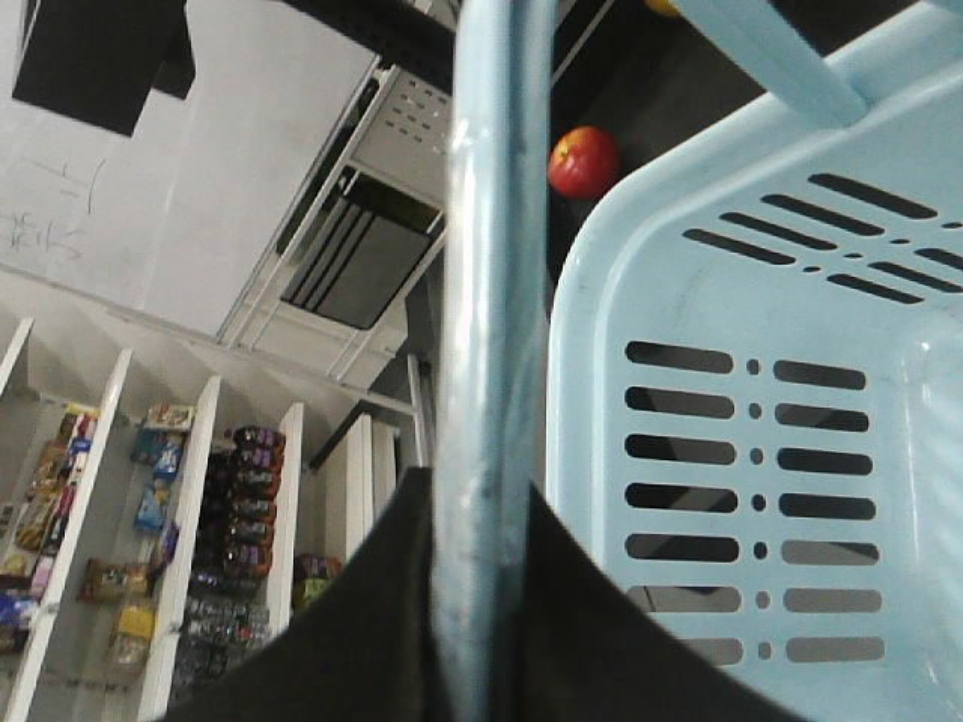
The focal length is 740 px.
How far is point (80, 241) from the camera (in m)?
1.96
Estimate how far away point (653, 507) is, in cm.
26.0
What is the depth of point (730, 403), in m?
0.27
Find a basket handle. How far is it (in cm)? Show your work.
Position in the image: (744, 29)
Opposite edges: (752, 75), (793, 29)
Size in pixels = sqrt((793 - 752)**2 + (75 - 29)**2) = 62 px
Physical size ~ 1.2 cm
Depth = focal length * physical size / size in pixels = 740 * 1.2 / 62 = 14.3 cm
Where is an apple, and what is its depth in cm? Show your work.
Position in the image: (583, 161)
Opposite edges: (583, 127), (583, 199)
Size in pixels = 199 - 127 = 72 px
Physical size ~ 9.0 cm
Depth = focal length * physical size / size in pixels = 740 * 9.0 / 72 = 92.5 cm
